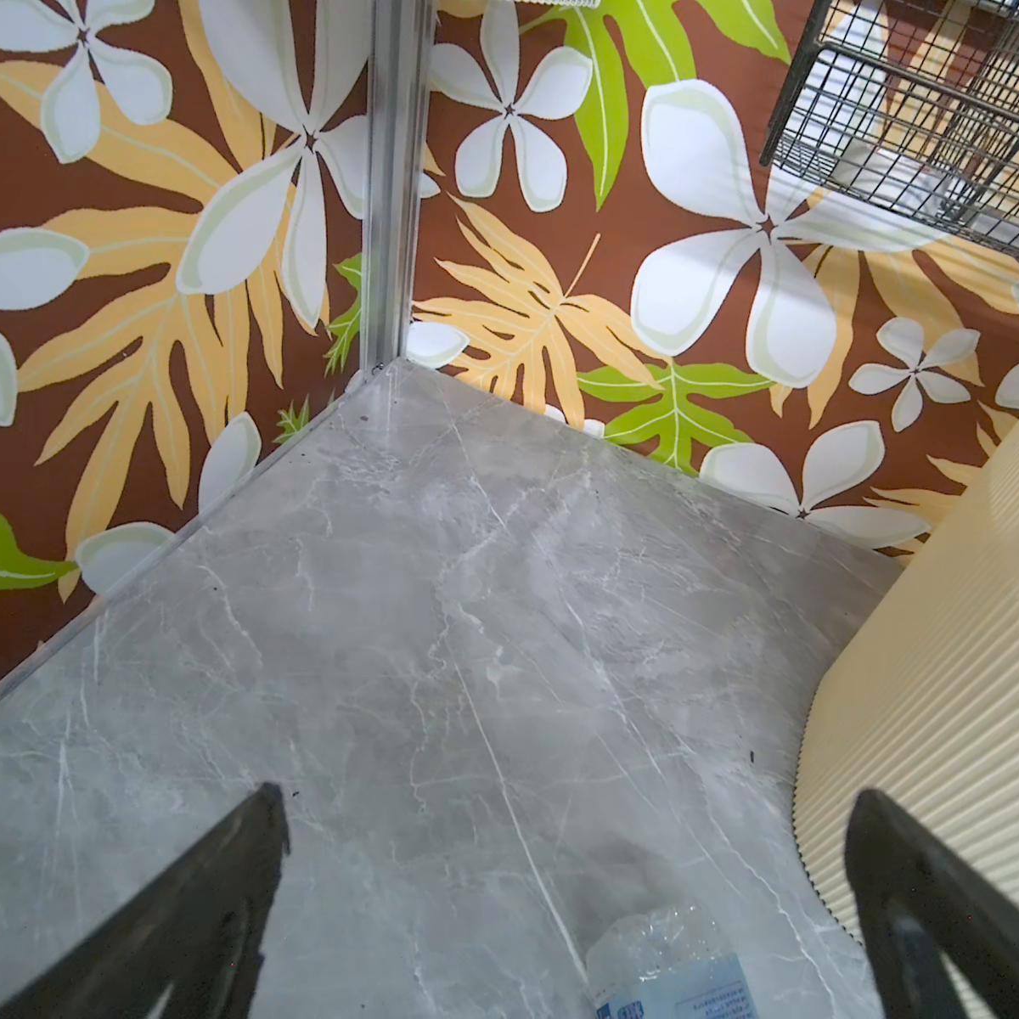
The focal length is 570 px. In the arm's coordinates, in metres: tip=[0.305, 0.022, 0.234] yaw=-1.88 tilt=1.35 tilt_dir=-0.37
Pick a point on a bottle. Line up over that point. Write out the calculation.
Bottle: pixel (664, 967)
Going straight down, the gripper lands: below the image
Gap right in the image ~ 0.093 m
Gap up in the image ~ 0.028 m
Image right, in the arm's axes = (cos(yaw), sin(yaw)) = (cos(-1.88), sin(-1.88)) = (-0.304, -0.953)
Image up, in the arm's axes = (-sin(yaw), cos(yaw)) = (0.953, -0.304)
Move = gap right * image right + gap up * image up = 0.093 * (-0.304, -0.953) + 0.028 * (0.953, -0.304) = (-0.002, -0.097) m
Target = tip + move = (0.305, 0.022) + (-0.002, -0.097) = (0.303, -0.075) m
Distance to move = sqrt((-0.002)**2 + (-0.097)**2) = 0.097 m
Lined up before the move (within 0.02 m)? 0.097 >= 0.02, so no
